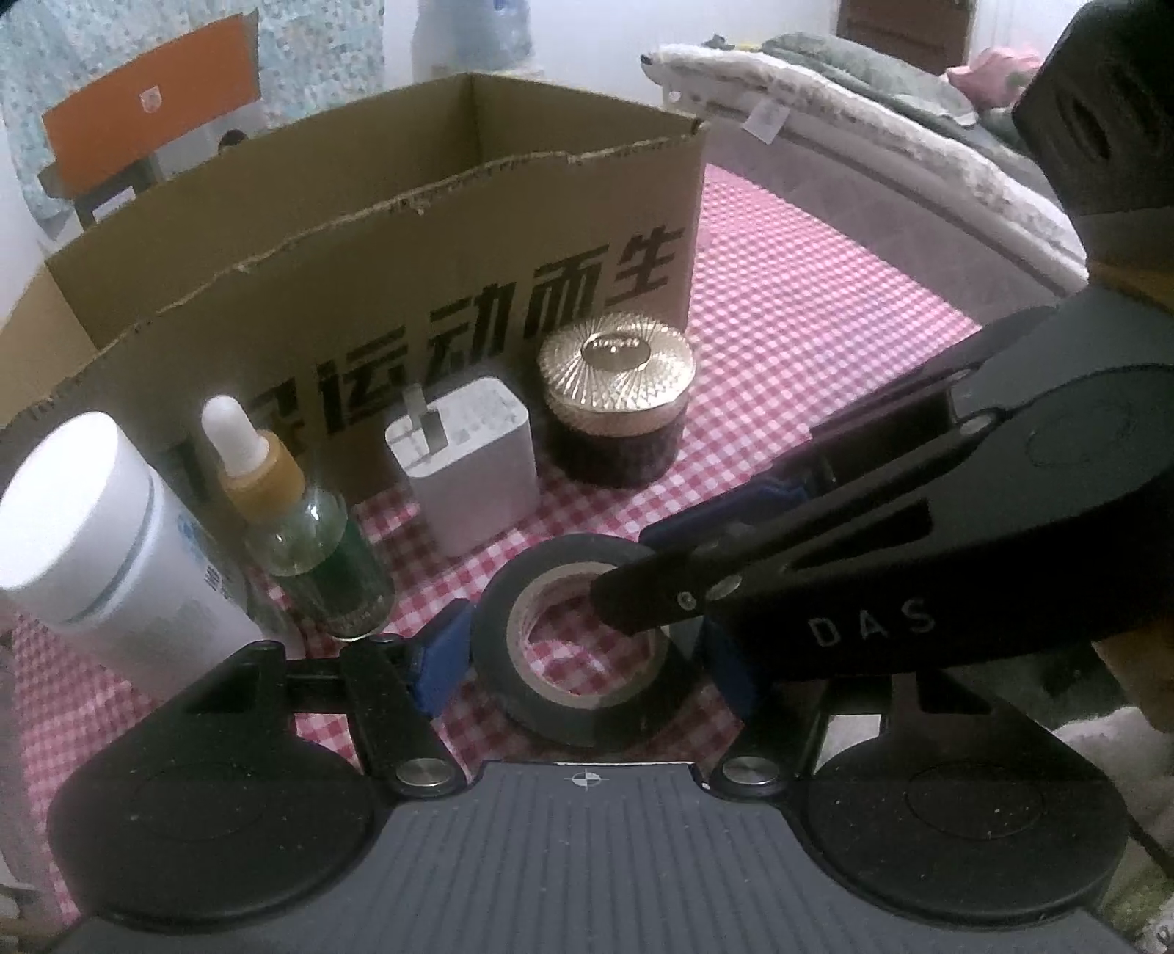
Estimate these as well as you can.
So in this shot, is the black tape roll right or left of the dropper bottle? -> right
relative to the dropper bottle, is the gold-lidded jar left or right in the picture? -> right
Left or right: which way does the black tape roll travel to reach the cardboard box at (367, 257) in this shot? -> left
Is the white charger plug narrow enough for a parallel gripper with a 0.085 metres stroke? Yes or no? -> yes
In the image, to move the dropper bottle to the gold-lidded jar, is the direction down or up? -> up
